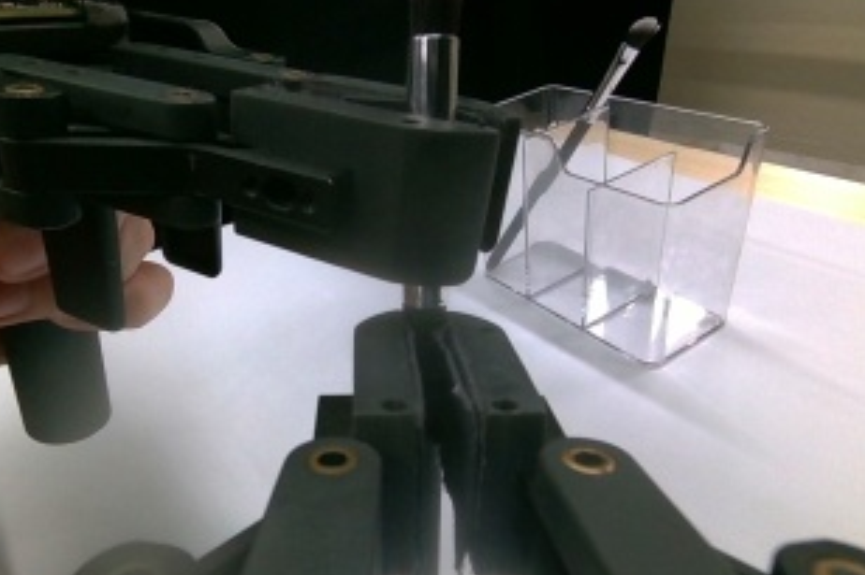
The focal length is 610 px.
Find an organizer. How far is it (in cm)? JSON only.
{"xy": [616, 251], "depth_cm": 27.1}
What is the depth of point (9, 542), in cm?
26.7
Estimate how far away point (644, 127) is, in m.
0.297
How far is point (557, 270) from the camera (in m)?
0.312
